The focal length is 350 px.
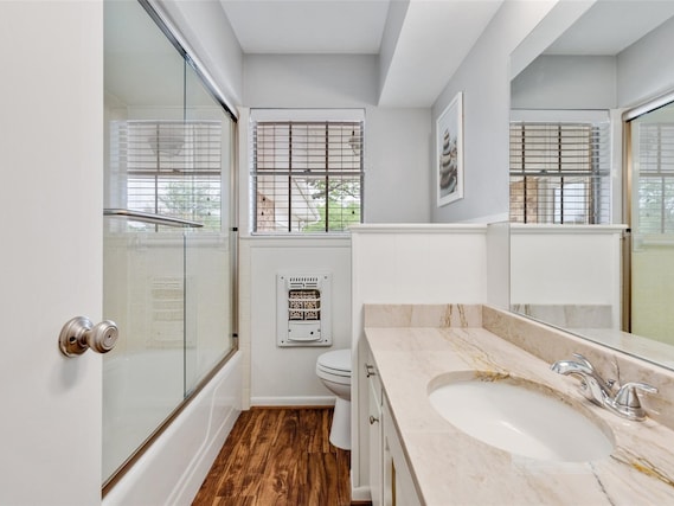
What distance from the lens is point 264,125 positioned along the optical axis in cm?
254

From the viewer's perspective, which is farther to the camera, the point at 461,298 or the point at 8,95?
the point at 461,298

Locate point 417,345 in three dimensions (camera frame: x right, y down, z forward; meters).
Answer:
(0.28, 0.32, 1.23)

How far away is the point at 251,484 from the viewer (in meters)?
1.63

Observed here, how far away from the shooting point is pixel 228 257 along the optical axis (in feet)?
7.32

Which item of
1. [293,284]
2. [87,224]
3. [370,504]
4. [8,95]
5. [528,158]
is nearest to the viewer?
[8,95]

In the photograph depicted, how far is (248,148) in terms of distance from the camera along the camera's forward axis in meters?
2.42

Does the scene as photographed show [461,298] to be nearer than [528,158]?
No

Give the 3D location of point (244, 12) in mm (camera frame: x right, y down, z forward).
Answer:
(-529, -1375, 2012)

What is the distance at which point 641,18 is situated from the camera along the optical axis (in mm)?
774

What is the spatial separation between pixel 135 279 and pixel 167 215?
32 centimetres

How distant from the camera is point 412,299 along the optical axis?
1.52m

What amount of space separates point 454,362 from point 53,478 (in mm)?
955

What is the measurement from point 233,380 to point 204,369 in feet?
1.33

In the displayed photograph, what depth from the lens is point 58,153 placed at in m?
0.62

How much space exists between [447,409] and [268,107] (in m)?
2.19

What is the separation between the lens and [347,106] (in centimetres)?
245

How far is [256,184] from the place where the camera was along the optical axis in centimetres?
254

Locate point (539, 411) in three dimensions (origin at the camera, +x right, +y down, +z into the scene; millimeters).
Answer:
(492, 386, 861)

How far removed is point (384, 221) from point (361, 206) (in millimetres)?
199

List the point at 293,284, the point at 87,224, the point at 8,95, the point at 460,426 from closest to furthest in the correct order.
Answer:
the point at 8,95
the point at 87,224
the point at 460,426
the point at 293,284

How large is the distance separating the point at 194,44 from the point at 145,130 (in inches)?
24.4

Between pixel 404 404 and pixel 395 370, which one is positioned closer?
pixel 404 404
